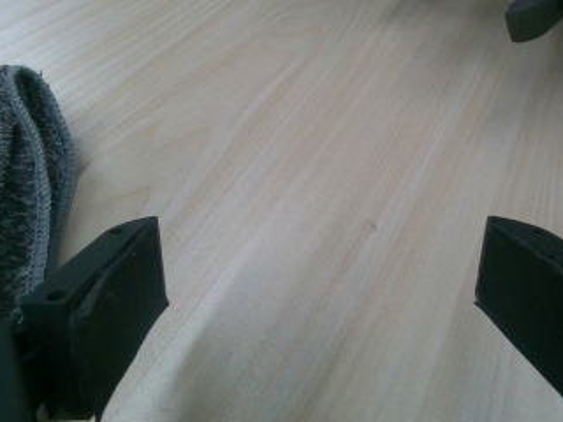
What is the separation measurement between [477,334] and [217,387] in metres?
0.10

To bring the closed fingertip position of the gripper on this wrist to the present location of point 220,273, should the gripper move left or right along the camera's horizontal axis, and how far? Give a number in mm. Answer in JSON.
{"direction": "left", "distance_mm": 34}

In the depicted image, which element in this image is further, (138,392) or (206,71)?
(206,71)

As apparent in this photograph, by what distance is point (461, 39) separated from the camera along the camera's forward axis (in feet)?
0.79

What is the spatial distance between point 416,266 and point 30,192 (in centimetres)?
15.2

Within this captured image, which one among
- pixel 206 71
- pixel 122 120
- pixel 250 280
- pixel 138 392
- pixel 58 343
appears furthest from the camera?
pixel 206 71

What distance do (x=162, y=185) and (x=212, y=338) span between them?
69 millimetres

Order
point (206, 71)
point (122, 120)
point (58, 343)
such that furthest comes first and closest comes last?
point (206, 71) > point (122, 120) > point (58, 343)

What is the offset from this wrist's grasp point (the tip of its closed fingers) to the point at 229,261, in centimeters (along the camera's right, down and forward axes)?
(-3.1, 1.2, 3.6)

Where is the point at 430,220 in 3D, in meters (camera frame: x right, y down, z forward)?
(0.065, 0.004, 0.168)

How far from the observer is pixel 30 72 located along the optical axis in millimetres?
147

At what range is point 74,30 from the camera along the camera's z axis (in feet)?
0.69

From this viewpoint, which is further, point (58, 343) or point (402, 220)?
point (402, 220)

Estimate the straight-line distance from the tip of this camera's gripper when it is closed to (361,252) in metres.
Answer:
0.05

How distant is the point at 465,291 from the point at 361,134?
0.285 feet

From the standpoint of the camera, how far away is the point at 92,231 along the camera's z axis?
0.496 feet

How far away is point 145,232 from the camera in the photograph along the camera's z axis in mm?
87

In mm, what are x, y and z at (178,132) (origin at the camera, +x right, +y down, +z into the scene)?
(-49, -37, 181)

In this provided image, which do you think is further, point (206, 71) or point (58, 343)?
point (206, 71)

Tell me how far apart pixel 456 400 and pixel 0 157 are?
7.07 inches

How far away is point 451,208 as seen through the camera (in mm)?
172

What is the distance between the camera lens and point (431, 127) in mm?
197

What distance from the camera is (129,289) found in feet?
0.26

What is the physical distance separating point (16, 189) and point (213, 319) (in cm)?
8.7

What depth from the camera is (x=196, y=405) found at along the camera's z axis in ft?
0.41

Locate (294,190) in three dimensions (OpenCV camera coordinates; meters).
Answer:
(0.006, -0.009, 0.170)

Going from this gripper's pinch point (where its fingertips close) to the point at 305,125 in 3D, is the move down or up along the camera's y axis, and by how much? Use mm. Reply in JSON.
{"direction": "up", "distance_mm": 50}
